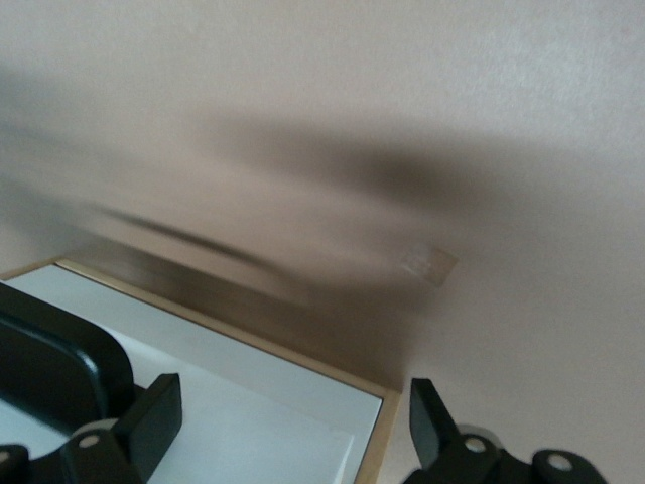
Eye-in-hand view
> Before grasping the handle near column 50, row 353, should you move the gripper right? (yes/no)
No
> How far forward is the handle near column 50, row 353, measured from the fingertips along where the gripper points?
16 mm.
